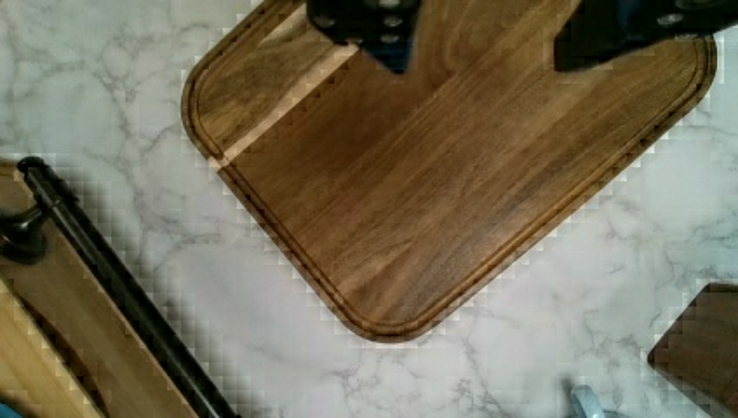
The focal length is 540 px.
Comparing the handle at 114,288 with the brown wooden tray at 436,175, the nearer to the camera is the handle.
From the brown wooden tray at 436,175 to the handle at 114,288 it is twenty-six centimetres.
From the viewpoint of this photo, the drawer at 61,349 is thirty-seven centimetres away.
